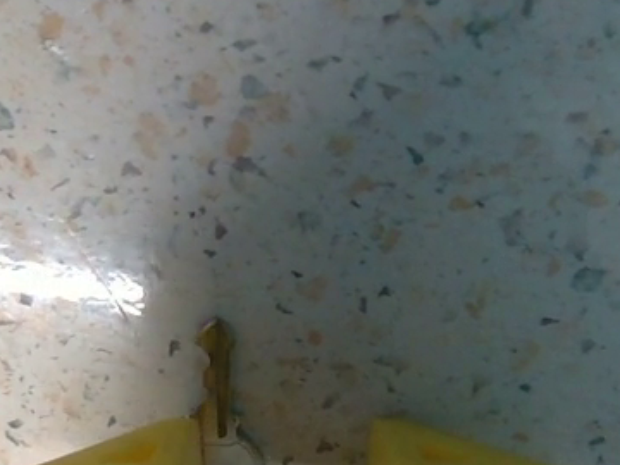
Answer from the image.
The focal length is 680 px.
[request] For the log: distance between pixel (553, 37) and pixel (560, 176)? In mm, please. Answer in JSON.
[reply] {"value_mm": 16}
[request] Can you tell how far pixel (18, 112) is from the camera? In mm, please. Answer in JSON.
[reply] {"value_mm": 83}
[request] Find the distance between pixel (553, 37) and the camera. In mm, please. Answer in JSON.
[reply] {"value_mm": 72}
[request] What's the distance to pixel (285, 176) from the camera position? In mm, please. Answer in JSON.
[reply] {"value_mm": 82}
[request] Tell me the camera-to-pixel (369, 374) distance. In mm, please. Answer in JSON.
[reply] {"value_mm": 90}
